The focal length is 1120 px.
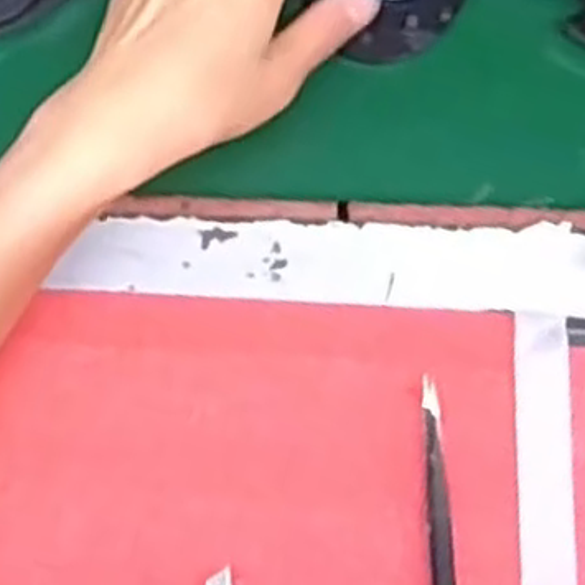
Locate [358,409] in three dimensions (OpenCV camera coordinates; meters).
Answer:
(0.024, 0.044, 0.431)

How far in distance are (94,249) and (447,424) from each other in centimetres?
15.1

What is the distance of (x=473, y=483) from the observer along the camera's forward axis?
0.430 meters

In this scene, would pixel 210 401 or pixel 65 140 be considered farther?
pixel 210 401

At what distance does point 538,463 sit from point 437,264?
0.083 m

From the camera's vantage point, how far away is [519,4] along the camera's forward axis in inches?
18.11

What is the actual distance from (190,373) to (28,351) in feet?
0.206

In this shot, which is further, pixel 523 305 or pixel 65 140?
pixel 523 305

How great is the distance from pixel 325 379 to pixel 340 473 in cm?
3.5

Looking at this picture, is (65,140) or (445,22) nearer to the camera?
(65,140)

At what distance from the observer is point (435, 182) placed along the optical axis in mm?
455

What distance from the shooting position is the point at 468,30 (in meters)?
0.459

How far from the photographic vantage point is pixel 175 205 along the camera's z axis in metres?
0.448

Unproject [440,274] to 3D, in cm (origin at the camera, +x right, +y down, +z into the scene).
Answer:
(5.8, -0.8, 44.9)

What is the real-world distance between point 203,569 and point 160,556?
0.65 inches

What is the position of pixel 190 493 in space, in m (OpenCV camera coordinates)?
(-0.039, 0.075, 0.422)

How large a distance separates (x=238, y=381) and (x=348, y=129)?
11.1 centimetres

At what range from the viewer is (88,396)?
425mm

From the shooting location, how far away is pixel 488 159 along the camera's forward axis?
1.489 ft

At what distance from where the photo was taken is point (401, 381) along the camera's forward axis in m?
0.435

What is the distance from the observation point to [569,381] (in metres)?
0.437
